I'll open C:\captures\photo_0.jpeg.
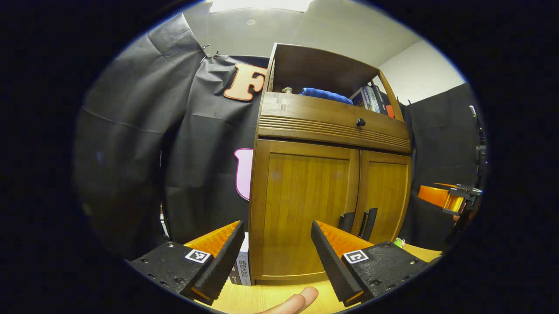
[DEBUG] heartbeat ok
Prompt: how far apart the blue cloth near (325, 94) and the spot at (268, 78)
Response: I get 18.4 cm.

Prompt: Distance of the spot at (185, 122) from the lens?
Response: That's 49.3 cm.

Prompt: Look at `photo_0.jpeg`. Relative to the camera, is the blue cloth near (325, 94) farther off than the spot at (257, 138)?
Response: yes

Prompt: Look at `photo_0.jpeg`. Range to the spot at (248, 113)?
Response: Maybe 69.8 cm.

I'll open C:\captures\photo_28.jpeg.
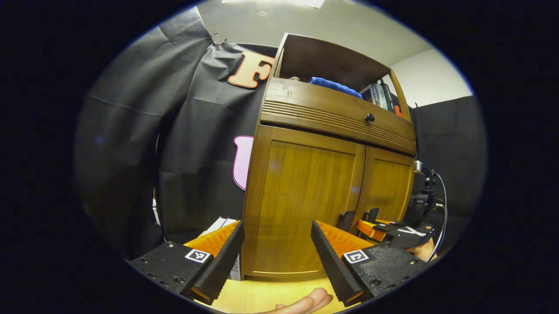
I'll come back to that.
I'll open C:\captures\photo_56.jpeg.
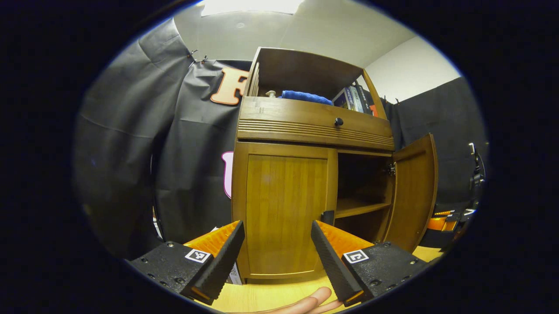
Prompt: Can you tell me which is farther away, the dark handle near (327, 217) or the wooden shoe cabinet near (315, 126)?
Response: I'd go with the wooden shoe cabinet.

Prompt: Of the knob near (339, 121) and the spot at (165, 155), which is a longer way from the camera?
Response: Probably the spot at (165, 155).

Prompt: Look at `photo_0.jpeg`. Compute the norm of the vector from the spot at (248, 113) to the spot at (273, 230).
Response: My estimate is 63.9 cm.

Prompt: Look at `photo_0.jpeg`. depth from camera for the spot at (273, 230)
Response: That's 28.8 cm.

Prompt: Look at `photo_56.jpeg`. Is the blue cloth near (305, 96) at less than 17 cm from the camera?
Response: no

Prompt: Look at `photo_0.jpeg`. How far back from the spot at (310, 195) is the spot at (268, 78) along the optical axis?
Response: Roughly 5.4 cm farther from the camera.

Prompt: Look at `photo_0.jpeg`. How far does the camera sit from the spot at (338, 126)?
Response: It's 33.1 cm away.

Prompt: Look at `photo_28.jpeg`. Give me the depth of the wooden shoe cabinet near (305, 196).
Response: Estimated at 28.6 cm.

